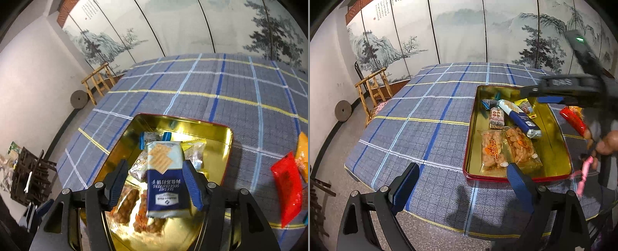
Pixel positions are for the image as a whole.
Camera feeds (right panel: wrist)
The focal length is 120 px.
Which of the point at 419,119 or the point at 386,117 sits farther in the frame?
the point at 386,117

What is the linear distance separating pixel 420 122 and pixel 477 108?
5.86 inches

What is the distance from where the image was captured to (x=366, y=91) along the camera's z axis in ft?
6.582

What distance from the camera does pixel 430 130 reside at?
0.888ft

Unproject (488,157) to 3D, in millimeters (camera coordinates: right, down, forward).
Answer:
(41, 43, 191)

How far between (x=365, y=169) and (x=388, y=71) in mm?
1629

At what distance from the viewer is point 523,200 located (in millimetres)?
69

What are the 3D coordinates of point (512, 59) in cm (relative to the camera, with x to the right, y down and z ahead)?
(47.3, -68.8, 92.1)

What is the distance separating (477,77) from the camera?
44.8cm

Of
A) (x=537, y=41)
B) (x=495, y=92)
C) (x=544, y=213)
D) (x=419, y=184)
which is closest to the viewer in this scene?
(x=544, y=213)

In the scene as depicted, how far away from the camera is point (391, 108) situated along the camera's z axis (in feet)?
1.187

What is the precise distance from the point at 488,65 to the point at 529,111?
0.415 metres

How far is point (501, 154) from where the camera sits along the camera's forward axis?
19.0cm

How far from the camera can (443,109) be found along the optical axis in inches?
12.61

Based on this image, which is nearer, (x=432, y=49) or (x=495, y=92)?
(x=495, y=92)

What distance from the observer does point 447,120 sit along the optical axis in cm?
28.8

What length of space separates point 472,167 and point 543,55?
1241 millimetres

